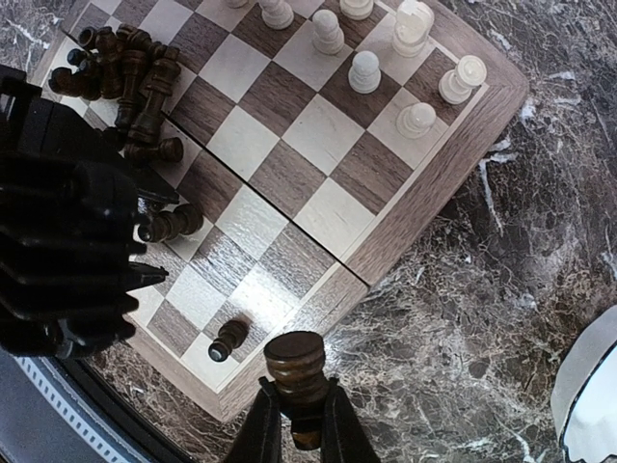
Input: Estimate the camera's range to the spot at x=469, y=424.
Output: 7.8 in.
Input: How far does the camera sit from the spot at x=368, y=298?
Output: 7.7 in.
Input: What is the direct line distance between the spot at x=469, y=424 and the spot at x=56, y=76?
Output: 14.1 in.
